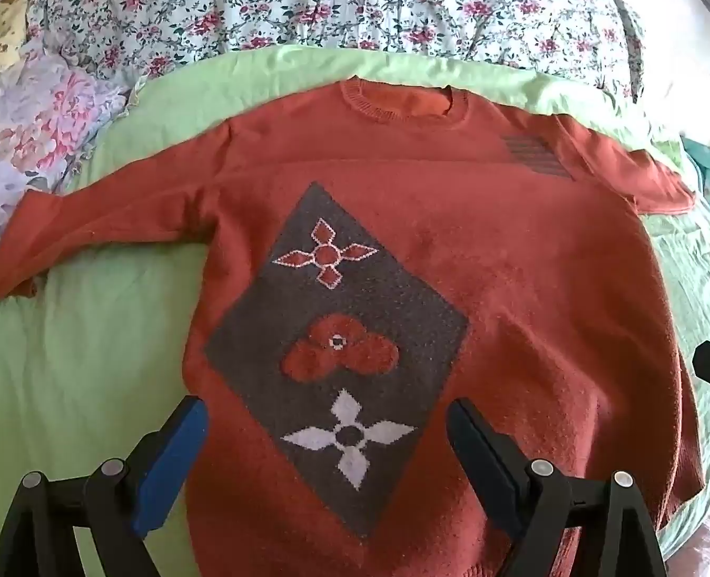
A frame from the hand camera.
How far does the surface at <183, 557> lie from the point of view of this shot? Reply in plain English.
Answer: The camera depth at the surface at <183, 557> is 12 centimeters.
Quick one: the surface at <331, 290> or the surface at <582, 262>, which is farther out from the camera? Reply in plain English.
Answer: Seen from the camera, of the surface at <582, 262> and the surface at <331, 290> the further one is the surface at <582, 262>.
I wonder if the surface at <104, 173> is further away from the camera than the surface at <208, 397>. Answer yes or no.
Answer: Yes.
